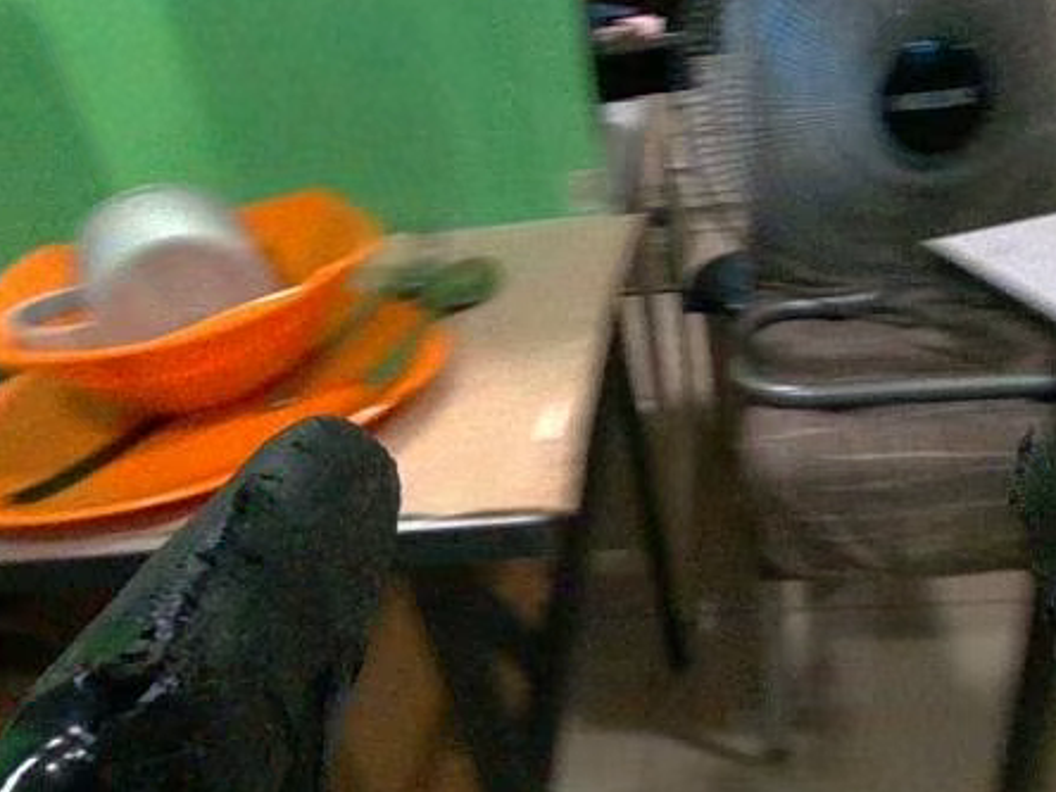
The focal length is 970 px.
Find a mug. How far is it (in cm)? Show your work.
Location: (172, 260)
Opposite edges: (5, 319), (239, 225)
Span in the image = √((239 − 5)² + (319 − 225)²) = 252 px
Physical span ≈ 11.1 cm
Depth = focal length × physical span / span in the image = 970 × 11.1 / 252 = 42.7 cm
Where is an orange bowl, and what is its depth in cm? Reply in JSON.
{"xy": [315, 236], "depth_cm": 49.5}
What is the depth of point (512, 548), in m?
0.324
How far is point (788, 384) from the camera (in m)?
0.881
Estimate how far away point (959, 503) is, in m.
0.782
